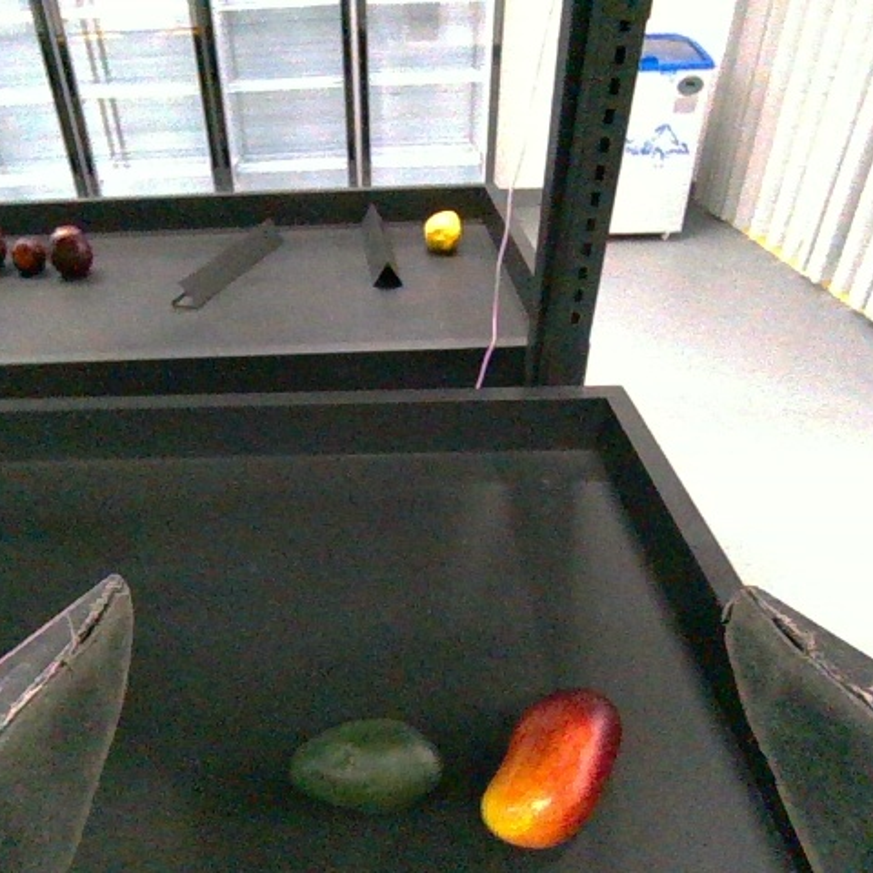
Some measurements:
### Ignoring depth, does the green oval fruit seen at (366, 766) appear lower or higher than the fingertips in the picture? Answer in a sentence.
The green oval fruit seen at (366, 766) is lower in the picture.

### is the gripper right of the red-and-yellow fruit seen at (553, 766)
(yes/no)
no

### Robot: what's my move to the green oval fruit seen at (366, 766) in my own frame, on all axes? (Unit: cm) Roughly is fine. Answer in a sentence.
1 cm to the left, 34 cm down and 22 cm forward to get there.

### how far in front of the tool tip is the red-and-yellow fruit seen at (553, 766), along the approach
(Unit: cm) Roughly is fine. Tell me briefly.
About 22 cm along the axis.

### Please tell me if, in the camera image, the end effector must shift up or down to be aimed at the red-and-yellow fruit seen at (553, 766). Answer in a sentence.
Shift down, then it points at the red-and-yellow fruit seen at (553, 766).

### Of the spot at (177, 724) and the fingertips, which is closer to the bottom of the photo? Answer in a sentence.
The spot at (177, 724) is nearer the bottom of the photo than the fingertips.

